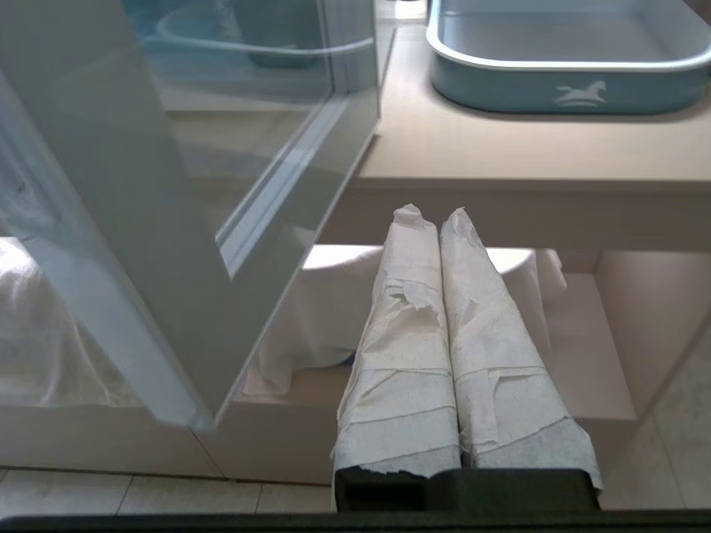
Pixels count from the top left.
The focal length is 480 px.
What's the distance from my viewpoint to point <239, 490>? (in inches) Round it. 46
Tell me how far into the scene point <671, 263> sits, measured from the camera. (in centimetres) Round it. 68
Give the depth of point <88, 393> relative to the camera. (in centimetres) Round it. 92
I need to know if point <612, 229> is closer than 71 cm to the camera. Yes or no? Yes.
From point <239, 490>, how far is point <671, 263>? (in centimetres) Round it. 104
